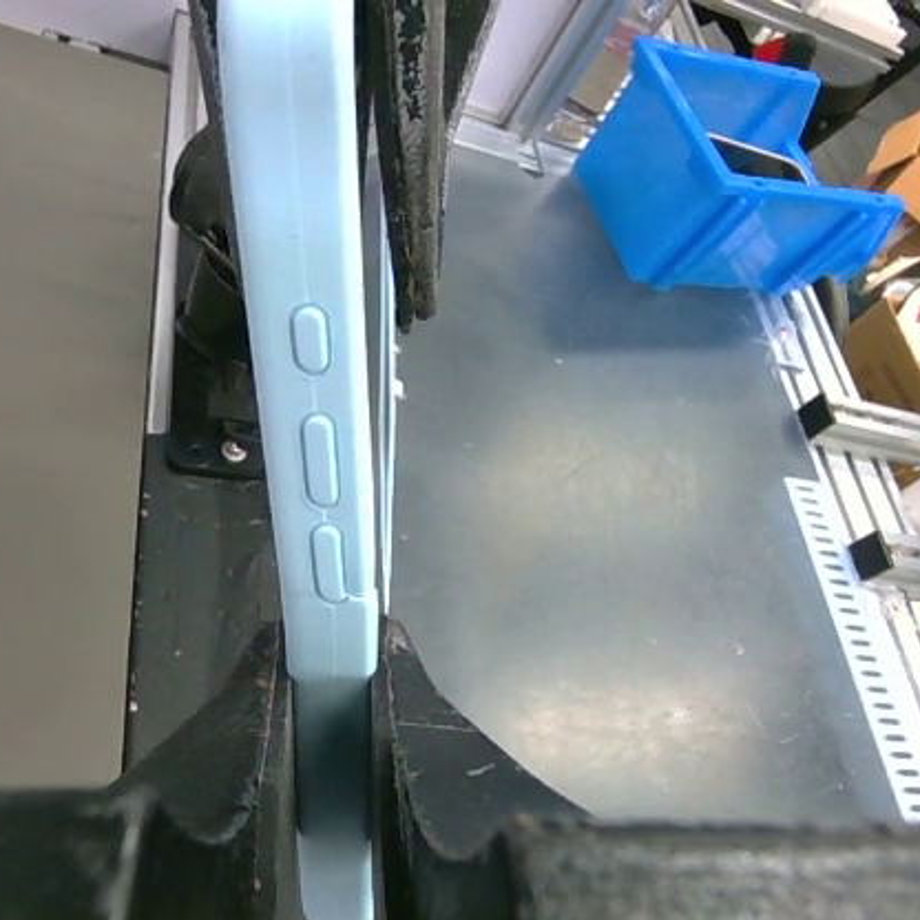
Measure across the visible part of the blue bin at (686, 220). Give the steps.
True size ≈ 25.5 cm
Edge pixels: (586, 147), (899, 218)
Apparent size = √((899 - 586)² + (218 - 147)²) = 321 px
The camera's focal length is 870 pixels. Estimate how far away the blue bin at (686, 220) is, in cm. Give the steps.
Distance = focal length · true size / apparent size = 870 · 25.5 / 321 = 69.1 cm
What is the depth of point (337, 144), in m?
0.077
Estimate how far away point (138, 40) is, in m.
0.668
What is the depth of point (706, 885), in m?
0.032
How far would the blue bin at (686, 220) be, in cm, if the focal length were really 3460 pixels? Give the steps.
Distance = focal length · true size / apparent size = 3460 · 25.5 / 321 = 274.9 cm
